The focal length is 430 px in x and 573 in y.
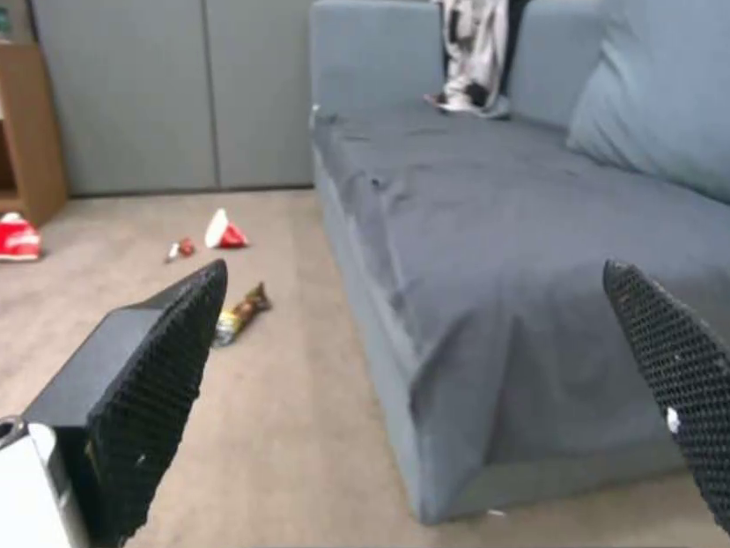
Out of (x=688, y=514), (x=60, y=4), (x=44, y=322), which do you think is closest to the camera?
(x=688, y=514)

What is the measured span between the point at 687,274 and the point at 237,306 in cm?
86.9

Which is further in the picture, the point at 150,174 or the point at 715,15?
the point at 150,174

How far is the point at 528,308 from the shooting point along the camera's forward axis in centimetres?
47.8

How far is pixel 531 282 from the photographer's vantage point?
1.594 ft

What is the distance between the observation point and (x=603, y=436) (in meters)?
0.549

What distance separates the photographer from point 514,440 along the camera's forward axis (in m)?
0.516

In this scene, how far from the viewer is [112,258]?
1.309 metres

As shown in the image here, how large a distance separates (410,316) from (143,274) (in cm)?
98.8

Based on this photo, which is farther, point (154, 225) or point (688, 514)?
point (154, 225)

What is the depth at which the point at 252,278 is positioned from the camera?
1229 millimetres

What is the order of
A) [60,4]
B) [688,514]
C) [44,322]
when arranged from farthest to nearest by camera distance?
[60,4] → [44,322] → [688,514]

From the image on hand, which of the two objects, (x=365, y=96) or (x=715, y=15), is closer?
(x=715, y=15)

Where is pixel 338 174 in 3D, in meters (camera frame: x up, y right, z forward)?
(0.166, -0.058, 0.974)

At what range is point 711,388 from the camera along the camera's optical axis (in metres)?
0.082

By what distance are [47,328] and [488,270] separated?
1016 mm

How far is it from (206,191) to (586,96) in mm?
1449

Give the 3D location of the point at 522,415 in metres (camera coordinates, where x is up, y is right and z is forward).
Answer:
(-0.126, 0.187, 0.506)

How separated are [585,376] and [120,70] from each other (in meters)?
1.752

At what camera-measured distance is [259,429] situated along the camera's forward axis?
2.502 ft

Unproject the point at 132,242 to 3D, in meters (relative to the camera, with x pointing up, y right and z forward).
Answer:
(0.075, -0.746, 1.408)

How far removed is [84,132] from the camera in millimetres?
1667

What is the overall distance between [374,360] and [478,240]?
31.9cm
